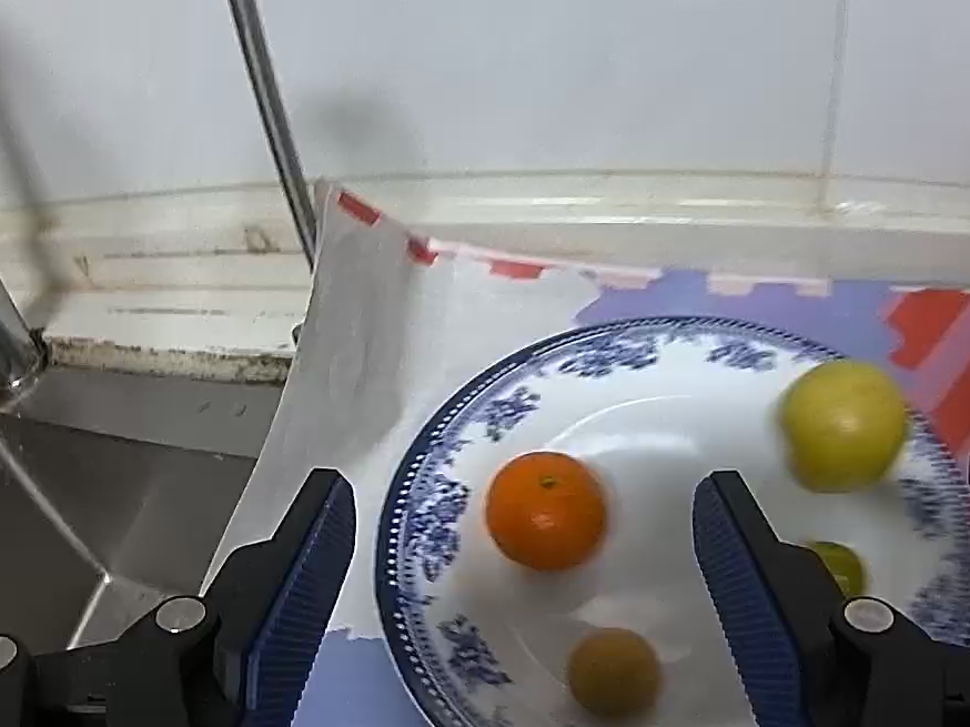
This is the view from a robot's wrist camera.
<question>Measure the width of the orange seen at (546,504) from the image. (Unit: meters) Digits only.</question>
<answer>0.040</answer>
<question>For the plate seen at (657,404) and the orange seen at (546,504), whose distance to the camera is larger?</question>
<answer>plate</answer>
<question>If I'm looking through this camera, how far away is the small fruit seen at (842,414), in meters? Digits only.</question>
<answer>0.217</answer>
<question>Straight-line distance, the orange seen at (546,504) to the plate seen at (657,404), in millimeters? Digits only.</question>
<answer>86</answer>
